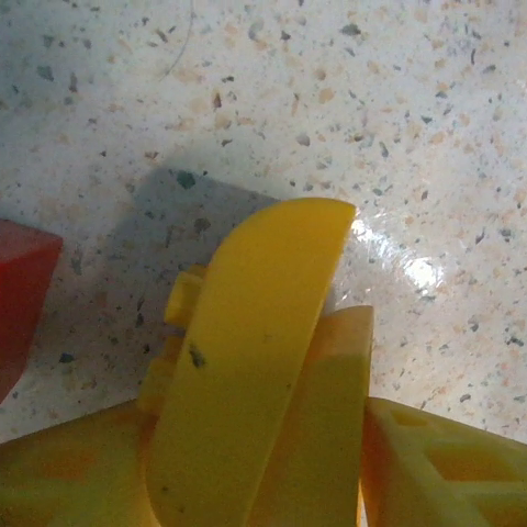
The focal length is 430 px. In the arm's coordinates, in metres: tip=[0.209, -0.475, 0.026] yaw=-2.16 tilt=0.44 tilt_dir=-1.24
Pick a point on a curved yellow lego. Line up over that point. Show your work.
Curved yellow lego: pixel (269, 275)
Going straight down, the gripper lands at: (261, 419)
Error right in the picture ≈ -0.004 m
Error up in the picture ≈ 0.035 m
Picture right, in the arm's axes = (cos(yaw), sin(yaw)) = (cos(-2.16), sin(-2.16)) = (-0.556, -0.831)
Picture up, in the arm's axes = (-sin(yaw), cos(yaw)) = (0.831, -0.556)
Move = error right * picture right + error up * picture up = -0.004 * (-0.556, -0.831) + 0.035 * (0.831, -0.556) = (0.031, -0.016) m
Target = tip + move = (0.209, -0.475) + (0.031, -0.016) = (0.240, -0.491) m
Length of the move = sqrt(0.031^2 + (-0.016)^2) = 0.035 m
Lined up before the move (within 0.02 m)? 0.035 >= 0.02, so no
